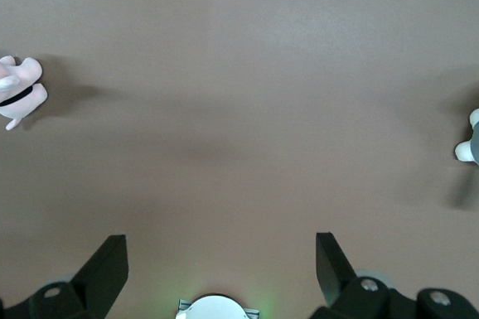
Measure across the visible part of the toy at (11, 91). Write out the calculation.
Physical size ~ 14.0 cm
Opposite edges: (11, 56), (11, 128)
Size in pixels = 128 - 56 = 72 px
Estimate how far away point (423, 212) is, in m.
0.672
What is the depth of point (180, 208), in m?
0.686
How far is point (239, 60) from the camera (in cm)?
62.2
